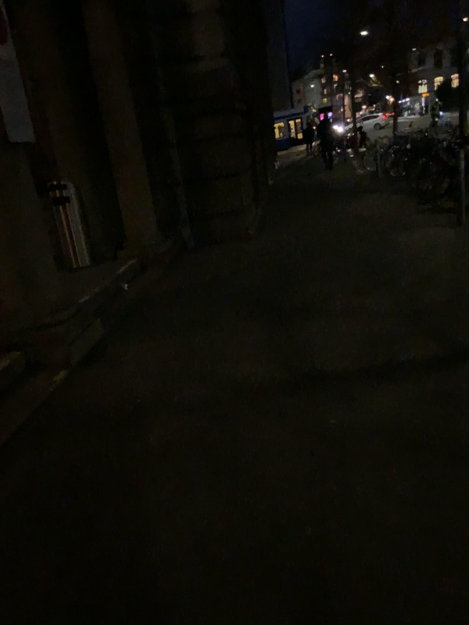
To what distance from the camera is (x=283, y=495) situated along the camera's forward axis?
215 centimetres

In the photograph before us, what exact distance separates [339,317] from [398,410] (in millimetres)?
1415

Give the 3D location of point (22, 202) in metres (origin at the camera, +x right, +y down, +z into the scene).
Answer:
(-1.44, -0.70, 3.53)

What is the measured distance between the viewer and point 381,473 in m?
2.20

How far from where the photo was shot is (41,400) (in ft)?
10.6

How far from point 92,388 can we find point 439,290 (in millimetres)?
2835

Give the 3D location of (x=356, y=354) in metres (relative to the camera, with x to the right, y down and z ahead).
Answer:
(0.80, 0.31, 3.36)

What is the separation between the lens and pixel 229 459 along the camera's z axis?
244 centimetres

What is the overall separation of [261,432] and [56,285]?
6.76ft

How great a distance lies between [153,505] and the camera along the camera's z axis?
2182mm

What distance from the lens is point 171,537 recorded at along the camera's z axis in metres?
1.99

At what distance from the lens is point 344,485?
2160 mm

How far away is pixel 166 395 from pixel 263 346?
85cm

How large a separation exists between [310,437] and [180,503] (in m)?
0.72

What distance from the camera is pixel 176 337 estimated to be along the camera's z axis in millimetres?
4020

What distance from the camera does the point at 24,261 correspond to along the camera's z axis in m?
3.62

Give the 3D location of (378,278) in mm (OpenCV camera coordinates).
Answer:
(1348, -254, 4801)
